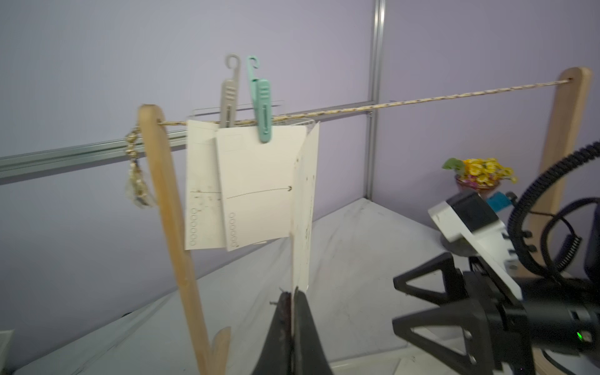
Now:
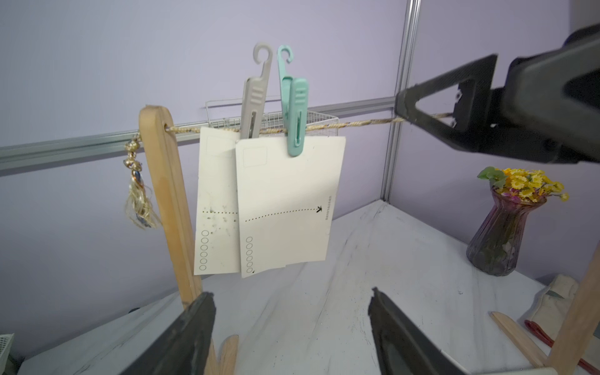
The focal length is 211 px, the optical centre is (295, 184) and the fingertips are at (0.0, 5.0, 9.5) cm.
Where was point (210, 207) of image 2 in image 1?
[197, 188]
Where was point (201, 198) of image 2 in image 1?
[190, 180]
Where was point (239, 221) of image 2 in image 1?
[222, 199]
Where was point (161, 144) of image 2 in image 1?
[155, 135]
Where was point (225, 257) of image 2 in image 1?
[212, 232]
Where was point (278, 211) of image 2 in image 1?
[255, 191]
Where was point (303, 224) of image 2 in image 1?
[277, 201]
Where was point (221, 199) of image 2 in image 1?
[206, 180]
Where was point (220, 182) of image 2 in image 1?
[204, 165]
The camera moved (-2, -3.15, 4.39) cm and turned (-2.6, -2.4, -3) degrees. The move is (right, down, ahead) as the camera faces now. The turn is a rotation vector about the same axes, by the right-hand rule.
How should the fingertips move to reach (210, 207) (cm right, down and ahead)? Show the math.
In image 1: (197, 188)
Lens distortion: small
With the camera's turn undone = (197, 188) rotated by (2.6, 2.4, 3) degrees = (208, 174)
Parallax in y = 174 - 207 = -33 px
Pixels from centre = 174 - 184 = -10 px
Depth = (focal length · move down - pixels from centre · move ahead) / parallax = (211 · (-3.15) - (-10) · 4.39) / (-33) = (-664.65 - (-43.9)) / (-33) = -620.75 / (-33) = 18.8 cm
Right of the camera = (x - centre x) · depth / focal length = (210 - 295) · 18.8 / 211 = -7.6 cm
Down from the camera = (y - centre y) · depth / focal length = (207 - 184) · 18.8 / 211 = 2.0 cm
From the fingertips = (right, down, depth) - fingertips = (-7.6, 2.0, 18.8) - (0.0, 5.0, 9.5) = (-7.6, -3.0, 9.3) cm
If I closed now, would that point be between the fingertips? no
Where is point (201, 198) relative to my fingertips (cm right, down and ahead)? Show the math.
In image 1: (190, 180)
Lens distortion: small
With the camera's turn undone = (190, 180) rotated by (2.6, 2.4, 3) degrees = (201, 165)
Parallax in y = 165 - 198 = -33 px
Pixels from centre = 165 - 184 = -19 px
Depth = (focal length · move down - pixels from centre · move ahead) / parallax = (211 · (-3.15) - (-19) · 4.39) / (-33) = (-664.65 - (-83.41)) / (-33) = -581.24 / (-33) = 17.6 cm
Right of the camera = (x - centre x) · depth / focal length = (201 - 295) · 17.6 / 211 = -7.8 cm
Down from the camera = (y - centre y) · depth / focal length = (198 - 184) · 17.6 / 211 = 1.2 cm
From the fingertips = (right, down, depth) - fingertips = (-7.8, 1.2, 17.6) - (0.0, 5.0, 9.5) = (-7.8, -3.8, 8.1) cm
If I closed now, would that point be between the fingertips? no
